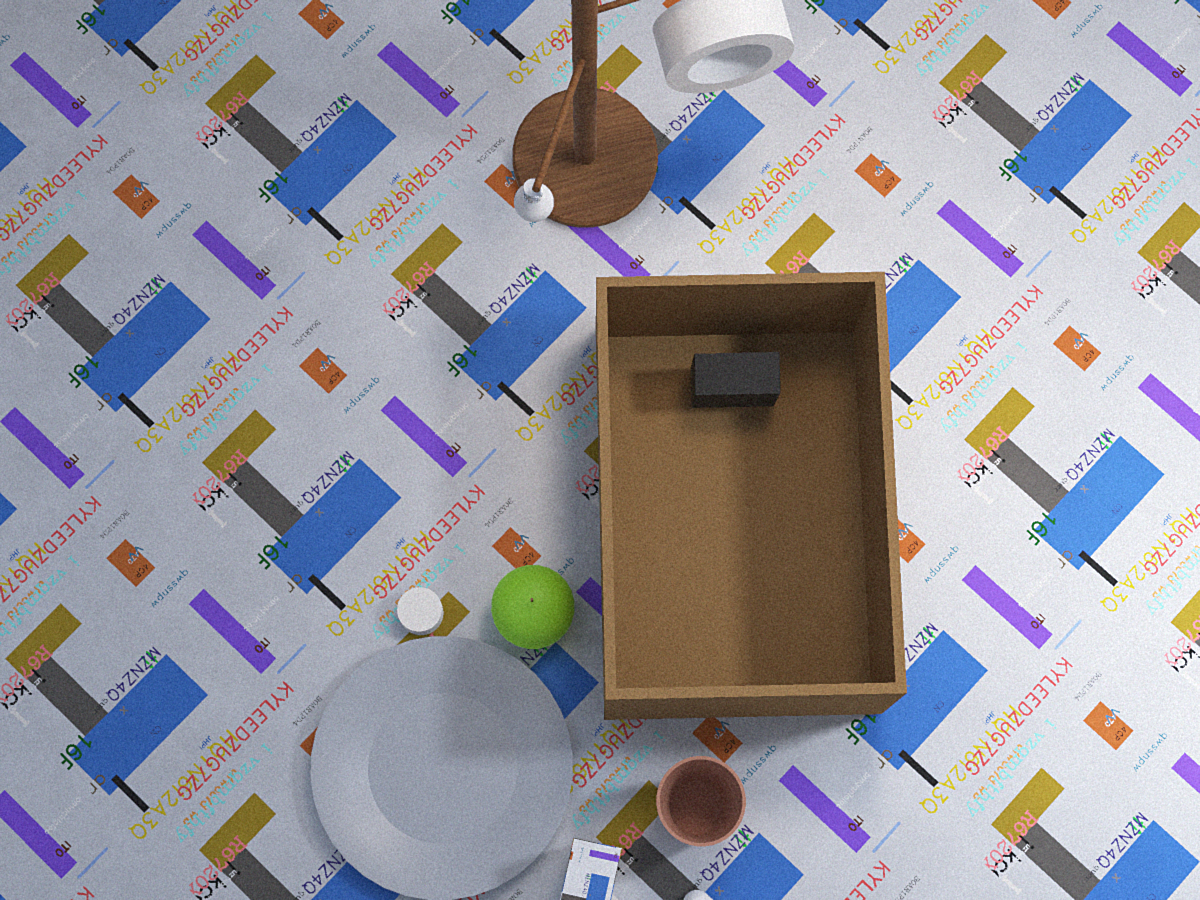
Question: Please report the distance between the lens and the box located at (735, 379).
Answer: ~2.07 metres

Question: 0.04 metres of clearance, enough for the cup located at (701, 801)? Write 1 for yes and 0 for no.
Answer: 0

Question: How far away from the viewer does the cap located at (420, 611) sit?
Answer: ~2.08 metres

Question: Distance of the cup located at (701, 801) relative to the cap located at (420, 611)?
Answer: ~0.32 metres

